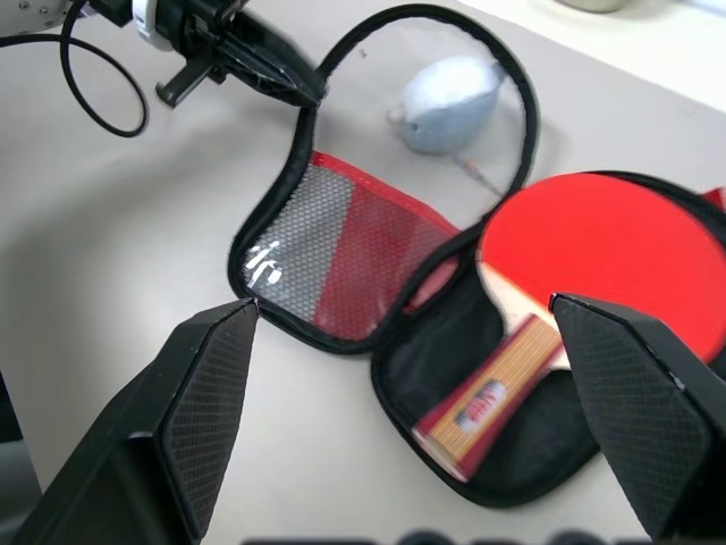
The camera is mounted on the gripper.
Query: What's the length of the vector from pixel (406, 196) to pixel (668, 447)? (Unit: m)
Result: 0.254 m
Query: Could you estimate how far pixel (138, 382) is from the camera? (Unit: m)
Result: 0.067 m
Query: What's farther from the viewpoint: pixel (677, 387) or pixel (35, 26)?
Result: pixel (35, 26)
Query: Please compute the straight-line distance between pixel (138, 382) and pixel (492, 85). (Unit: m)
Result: 0.310 m
